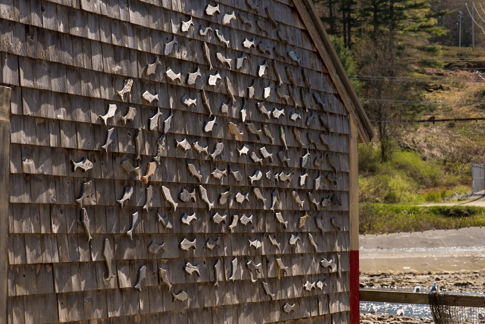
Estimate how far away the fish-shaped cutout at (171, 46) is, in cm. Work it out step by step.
Endpoints: (175, 36), (164, 55)
True size ≈ 17.3 cm
Apparent size = √((175 − 164)² + (55 − 36)²) = 22 px
Focal length ≈ 960 px
Distance from the camera = focal length × true size / apparent size = 960 × 17.3 / 22 = 754.9 cm
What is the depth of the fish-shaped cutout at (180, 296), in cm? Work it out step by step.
Endpoints: (171, 295), (187, 295)
True size ≈ 13.0 cm
Apparent size = 187 − 171 = 16 px
Distance from the camera = focal length × true size / apparent size = 960 × 13.0 / 16 = 780.0 cm
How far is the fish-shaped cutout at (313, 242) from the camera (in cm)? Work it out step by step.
Endpoints: (308, 233), (317, 251)
True size ≈ 22.3 cm
Apparent size = √((317 − 308)² + (251 − 233)²) = 20 px
Distance from the camera = focal length × true size / apparent size = 960 × 22.3 / 20 = 1070.4 cm
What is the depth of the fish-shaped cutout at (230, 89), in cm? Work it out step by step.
Endpoints: (225, 76), (233, 104)
True size ≈ 26.8 cm
Apparent size = √((233 − 225)² + (104 − 76)²) = 29 px
Distance from the camera = focal length × true size / apparent size = 960 × 26.8 / 29 = 887.2 cm
